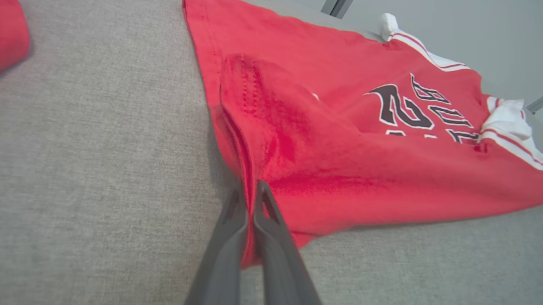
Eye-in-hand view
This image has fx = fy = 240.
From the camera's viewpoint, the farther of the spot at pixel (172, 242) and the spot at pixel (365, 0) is the spot at pixel (365, 0).
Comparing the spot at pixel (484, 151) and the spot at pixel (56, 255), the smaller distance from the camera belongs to the spot at pixel (56, 255).
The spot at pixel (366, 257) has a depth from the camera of 14.1 cm.
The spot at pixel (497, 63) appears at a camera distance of 84.8 cm.
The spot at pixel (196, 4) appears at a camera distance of 20.4 cm.
